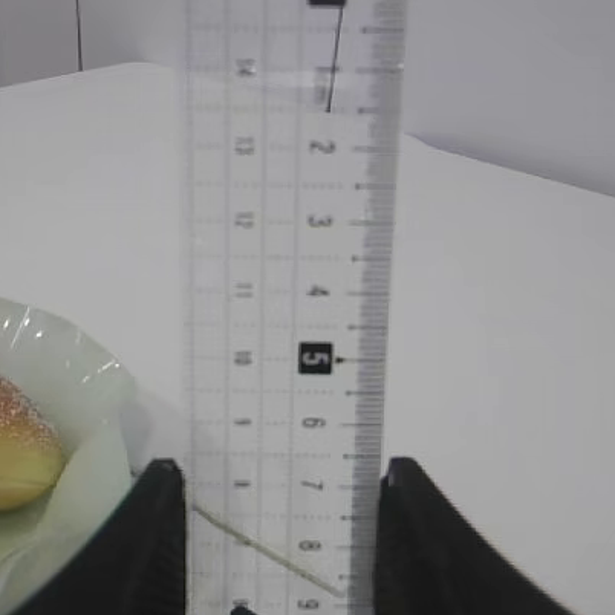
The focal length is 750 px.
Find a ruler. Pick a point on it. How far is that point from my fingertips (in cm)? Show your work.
Where the fingertips would meet: pixel (277, 480), depth ≈ 12.1 cm
Ruler: pixel (292, 65), depth ≈ 9.6 cm
Forward = object depth - fingertip depth = 9.6 - 12.1 = -2.5 cm
Right of the fingertips ≈ 0.2 cm
Down from the fingertips ≈ -5.8 cm
Straight-line distance = √(forward² + right² + down²) = √((-2.5)² + 0.2² + (-5.8)²) = 6.3 cm
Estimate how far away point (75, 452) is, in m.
0.308
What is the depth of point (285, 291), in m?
0.104
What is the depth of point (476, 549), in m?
0.089
